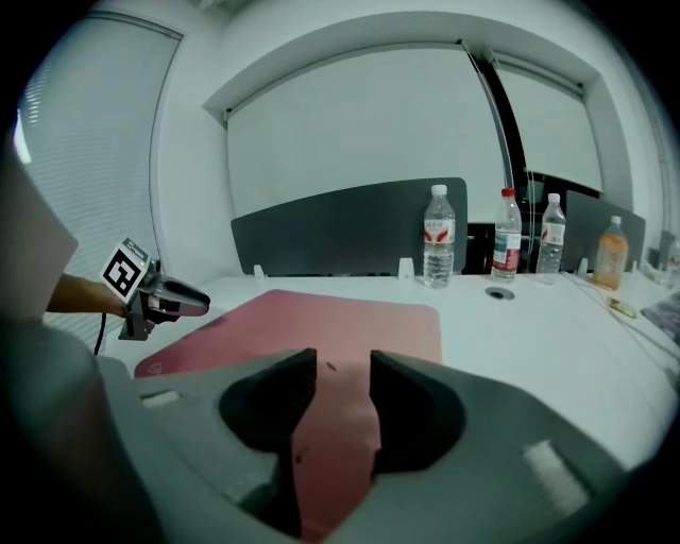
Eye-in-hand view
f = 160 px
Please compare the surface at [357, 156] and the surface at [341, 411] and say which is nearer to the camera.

surface at [341, 411]

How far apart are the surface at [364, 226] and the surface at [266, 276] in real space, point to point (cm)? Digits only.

43.5

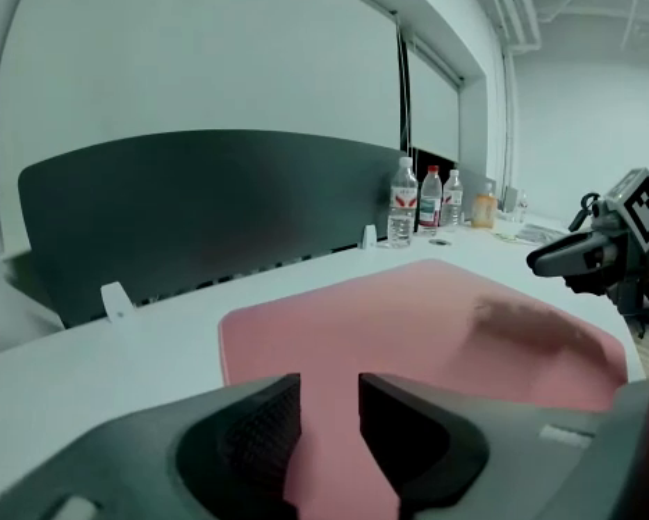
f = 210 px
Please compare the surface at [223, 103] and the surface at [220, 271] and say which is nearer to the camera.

surface at [220, 271]

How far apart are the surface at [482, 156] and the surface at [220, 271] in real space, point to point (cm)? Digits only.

169.6

